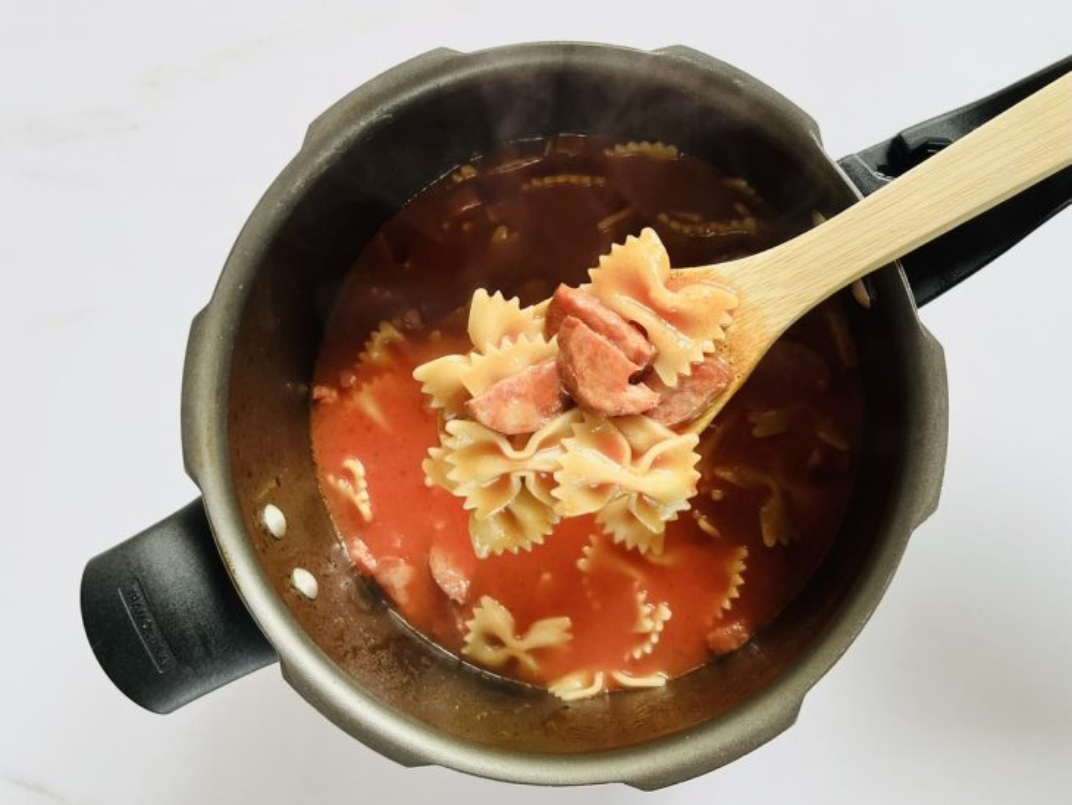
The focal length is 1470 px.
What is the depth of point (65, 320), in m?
0.58
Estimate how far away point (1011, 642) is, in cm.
54.7
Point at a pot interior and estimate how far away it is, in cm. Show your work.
Position in the image: (334, 244)
Opposite edges: (504, 56), (563, 749)
Span in pixels = √((563 − 504)² + (749 − 56)²) = 696 px
Real span ≈ 23.3 cm
Depth = focal length × real span ÷ span in pixels = 1470 × 23.3 ÷ 696 = 49.2 cm
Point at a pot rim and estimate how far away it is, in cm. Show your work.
Position in the image: (276, 613)
Opposite edges: (270, 190), (734, 754)
Span in pixels = √((734 − 270)² + (754 − 190)²) = 730 px
Real span ≈ 22.3 cm
Depth = focal length × real span ÷ span in pixels = 1470 × 22.3 ÷ 730 = 44.9 cm
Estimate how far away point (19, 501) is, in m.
0.57
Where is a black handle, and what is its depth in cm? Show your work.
Position in the image: (169, 614)
Opposite edges: (138, 535), (201, 695)
Span in pixels = √((201 − 138)² + (695 − 535)²) = 172 px
Real span ≈ 5.2 cm
Depth = focal length × real span ÷ span in pixels = 1470 × 5.2 ÷ 172 = 44.4 cm
